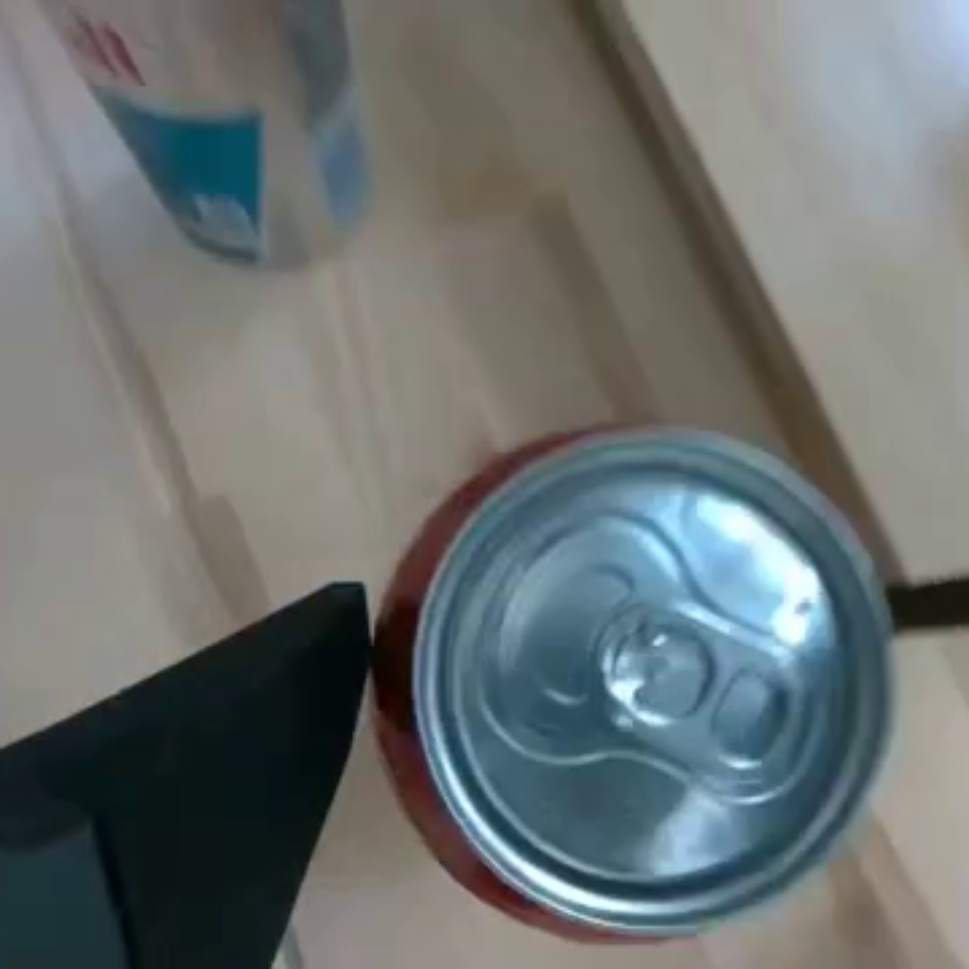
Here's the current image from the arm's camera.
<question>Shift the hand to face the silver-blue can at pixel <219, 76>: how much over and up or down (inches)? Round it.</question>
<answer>left: 3 inches, up: 3 inches</answer>
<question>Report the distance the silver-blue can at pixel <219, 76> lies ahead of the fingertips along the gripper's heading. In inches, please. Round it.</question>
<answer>3 inches</answer>
